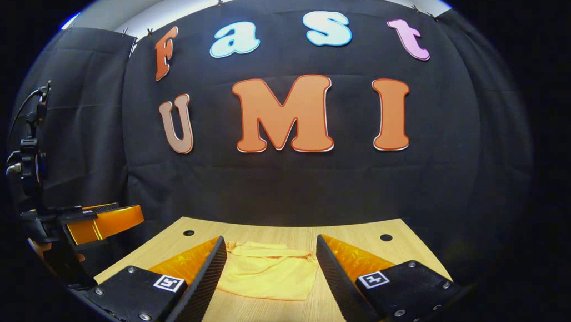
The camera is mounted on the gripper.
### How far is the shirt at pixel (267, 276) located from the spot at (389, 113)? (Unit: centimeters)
72.8 centimetres

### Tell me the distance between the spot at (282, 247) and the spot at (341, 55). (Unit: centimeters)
82.2 centimetres

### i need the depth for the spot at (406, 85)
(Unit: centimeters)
51.4 centimetres

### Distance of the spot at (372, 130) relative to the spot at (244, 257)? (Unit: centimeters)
66.9 centimetres

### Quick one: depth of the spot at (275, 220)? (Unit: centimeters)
75.4 centimetres

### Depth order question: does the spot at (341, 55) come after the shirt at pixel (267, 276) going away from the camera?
yes

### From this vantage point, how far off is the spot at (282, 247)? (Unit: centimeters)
57.6 centimetres

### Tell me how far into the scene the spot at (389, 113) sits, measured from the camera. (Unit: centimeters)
55.6 centimetres

